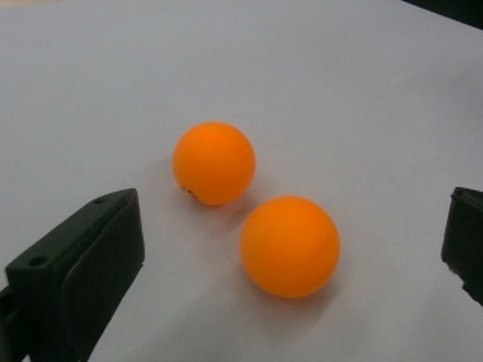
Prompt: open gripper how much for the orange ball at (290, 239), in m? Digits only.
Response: 0.037

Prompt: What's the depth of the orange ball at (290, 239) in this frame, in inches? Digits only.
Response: 4.7

